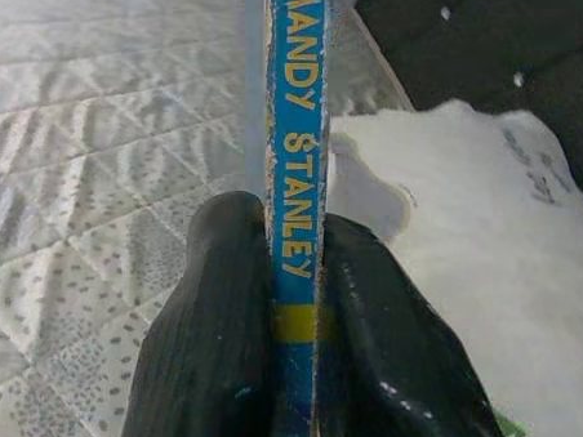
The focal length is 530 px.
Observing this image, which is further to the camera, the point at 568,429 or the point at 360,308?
the point at 568,429

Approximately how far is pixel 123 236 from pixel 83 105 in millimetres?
219

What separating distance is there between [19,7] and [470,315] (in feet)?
2.387

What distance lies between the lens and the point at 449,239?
18.99 inches

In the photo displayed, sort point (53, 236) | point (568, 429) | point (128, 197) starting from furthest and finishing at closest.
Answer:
point (128, 197) > point (53, 236) > point (568, 429)

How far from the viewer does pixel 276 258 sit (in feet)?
0.255

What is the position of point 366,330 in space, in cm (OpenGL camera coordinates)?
(0.9, -1.4, -6.8)

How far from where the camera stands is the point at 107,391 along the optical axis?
15.48 inches

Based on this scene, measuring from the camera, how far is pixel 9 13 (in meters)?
0.707

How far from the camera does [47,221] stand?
0.479m

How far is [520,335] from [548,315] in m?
0.032

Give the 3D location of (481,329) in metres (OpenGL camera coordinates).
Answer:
(0.145, -0.085, -0.420)

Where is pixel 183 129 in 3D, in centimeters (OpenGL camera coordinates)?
(-14.0, 11.6, -67.4)

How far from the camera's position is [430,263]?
18.47 inches

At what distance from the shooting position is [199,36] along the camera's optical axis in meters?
0.888

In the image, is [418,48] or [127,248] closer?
[127,248]

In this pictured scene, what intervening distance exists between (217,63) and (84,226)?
0.439 meters

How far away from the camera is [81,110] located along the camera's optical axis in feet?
2.022

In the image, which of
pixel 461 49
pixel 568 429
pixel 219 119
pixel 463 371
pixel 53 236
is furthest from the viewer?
pixel 461 49

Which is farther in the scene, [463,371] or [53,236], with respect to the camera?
[53,236]

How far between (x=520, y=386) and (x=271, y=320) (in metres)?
0.369

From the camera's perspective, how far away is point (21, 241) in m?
0.451
